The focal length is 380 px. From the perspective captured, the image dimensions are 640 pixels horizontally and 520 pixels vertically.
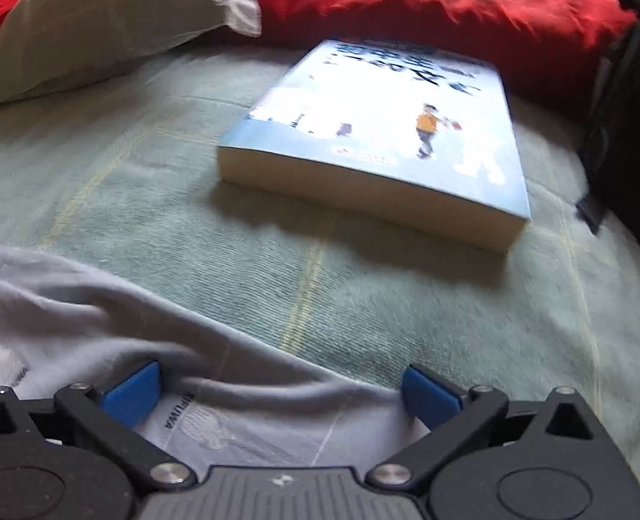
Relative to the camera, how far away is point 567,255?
0.200 metres

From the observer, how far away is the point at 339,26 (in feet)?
1.182

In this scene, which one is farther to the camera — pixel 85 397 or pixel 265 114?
pixel 265 114

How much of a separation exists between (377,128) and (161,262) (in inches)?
5.96

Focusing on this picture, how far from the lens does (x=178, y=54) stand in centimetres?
36.8

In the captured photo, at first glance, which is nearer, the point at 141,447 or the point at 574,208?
the point at 141,447

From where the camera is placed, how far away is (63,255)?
0.566 feet

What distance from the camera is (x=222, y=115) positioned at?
0.273 m

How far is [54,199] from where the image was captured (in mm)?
201

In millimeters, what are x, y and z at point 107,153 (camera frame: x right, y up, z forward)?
(-154, 80, 236)

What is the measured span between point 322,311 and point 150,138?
19.0cm

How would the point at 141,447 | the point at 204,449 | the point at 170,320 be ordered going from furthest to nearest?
the point at 170,320, the point at 204,449, the point at 141,447

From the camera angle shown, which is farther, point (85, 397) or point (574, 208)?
point (574, 208)

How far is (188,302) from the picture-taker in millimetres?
161

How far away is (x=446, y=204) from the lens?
0.616ft

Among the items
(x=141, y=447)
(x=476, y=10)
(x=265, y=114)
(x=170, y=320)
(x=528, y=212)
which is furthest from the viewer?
(x=476, y=10)

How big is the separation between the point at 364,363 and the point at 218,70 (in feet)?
1.056

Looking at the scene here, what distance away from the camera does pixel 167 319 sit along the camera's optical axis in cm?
14.4

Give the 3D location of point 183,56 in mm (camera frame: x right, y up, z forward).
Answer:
(-149, 236, 365)

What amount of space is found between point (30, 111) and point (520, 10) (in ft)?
1.897

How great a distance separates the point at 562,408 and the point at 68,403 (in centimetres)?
11.9

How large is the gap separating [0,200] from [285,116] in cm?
22.0

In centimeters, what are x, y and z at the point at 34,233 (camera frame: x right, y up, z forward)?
(-17.4, 1.9, 18.1)
